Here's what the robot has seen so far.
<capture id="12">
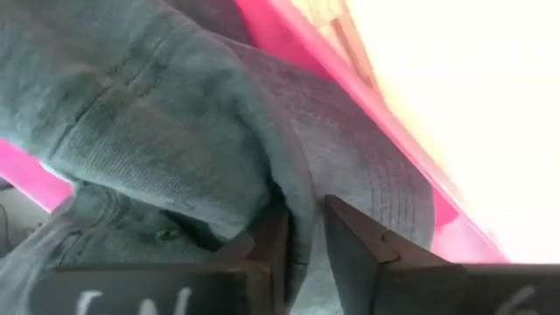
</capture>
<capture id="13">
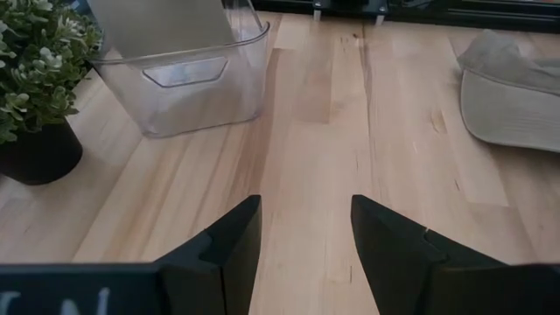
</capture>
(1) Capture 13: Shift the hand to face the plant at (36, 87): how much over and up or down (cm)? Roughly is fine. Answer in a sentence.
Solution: Correction is 18cm to the left and 4cm up.
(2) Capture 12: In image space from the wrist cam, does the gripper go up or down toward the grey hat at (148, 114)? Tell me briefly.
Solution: Up, toward the grey hat at (148, 114).
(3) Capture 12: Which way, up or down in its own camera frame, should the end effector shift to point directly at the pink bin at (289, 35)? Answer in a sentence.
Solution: Shift up.
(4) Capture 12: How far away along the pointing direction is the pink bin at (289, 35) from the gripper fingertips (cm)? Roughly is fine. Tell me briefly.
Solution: 7cm along the approach axis.
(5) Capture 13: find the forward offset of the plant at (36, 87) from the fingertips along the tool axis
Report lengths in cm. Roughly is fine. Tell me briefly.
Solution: 10cm forward.
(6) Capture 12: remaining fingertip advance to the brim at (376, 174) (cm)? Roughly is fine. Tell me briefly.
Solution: The brim at (376, 174): 3cm.
